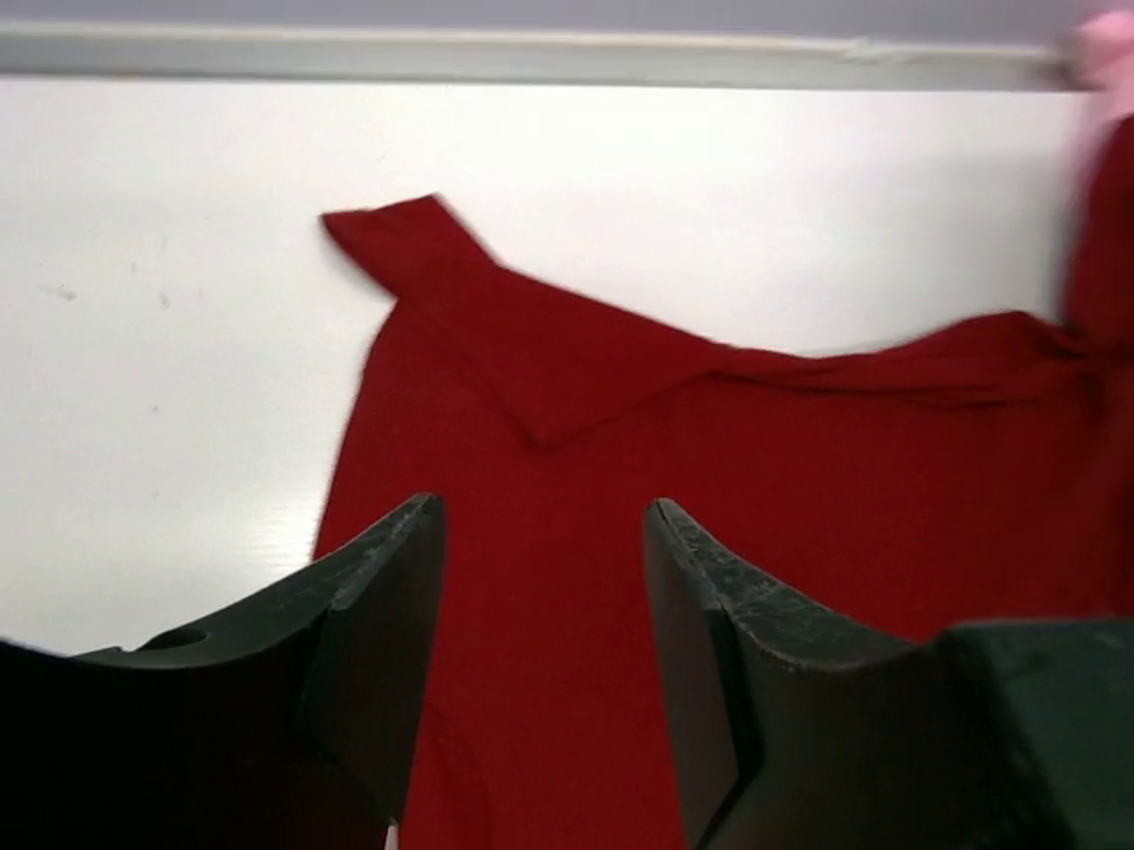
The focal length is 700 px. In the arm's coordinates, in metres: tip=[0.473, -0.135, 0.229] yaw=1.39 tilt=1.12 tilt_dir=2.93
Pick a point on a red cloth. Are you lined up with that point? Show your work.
Red cloth: at (931, 482)
Where the gripper would land if it went straight down: (535, 560)
Error right in the image ≈ 0.208 m
Error up in the image ≈ 0.039 m
Image right, in the arm's axes = (cos(yaw), sin(yaw)) = (cos(1.39), sin(1.39)) = (0.180, 0.984)
Image up, in the arm's axes = (-sin(yaw), cos(yaw)) = (-0.984, 0.180)
Move = error right × image right + error up × image up = 0.208 × (0.180, 0.984) + 0.039 × (-0.984, 0.180) = (-0.001, 0.212) m
Goal = tip + move = (0.473, -0.135) + (-0.001, 0.212) = (0.472, 0.077) m
Length of the move = √((-0.001)² + 0.212²) = 0.212 m
Lined up (within 0.02 m)? 0.212 ≥ 0.02, so no
